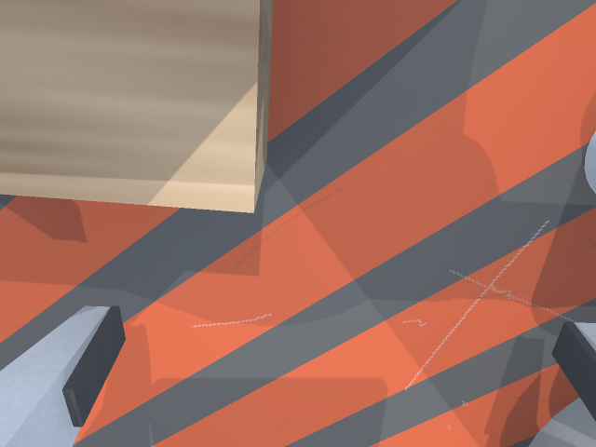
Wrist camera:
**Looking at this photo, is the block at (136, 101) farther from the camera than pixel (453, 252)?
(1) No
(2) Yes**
1

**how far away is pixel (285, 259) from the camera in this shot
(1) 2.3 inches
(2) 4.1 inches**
2

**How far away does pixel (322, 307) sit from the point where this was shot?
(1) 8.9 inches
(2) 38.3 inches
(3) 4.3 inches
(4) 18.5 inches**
3

